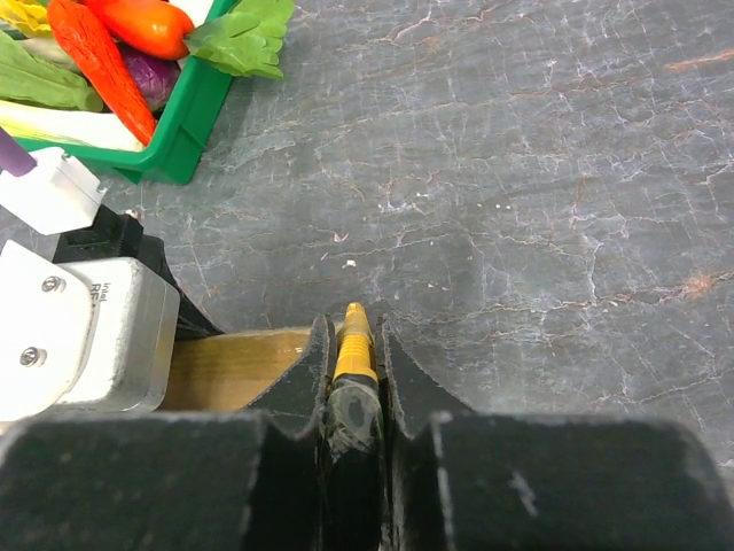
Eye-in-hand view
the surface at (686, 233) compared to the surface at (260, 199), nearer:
the surface at (686, 233)
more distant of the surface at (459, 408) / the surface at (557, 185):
the surface at (557, 185)
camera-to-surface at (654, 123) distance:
31.9 cm
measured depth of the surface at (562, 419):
3.4 cm
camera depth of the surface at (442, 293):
32.0 cm
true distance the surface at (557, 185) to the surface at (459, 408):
28.4 cm
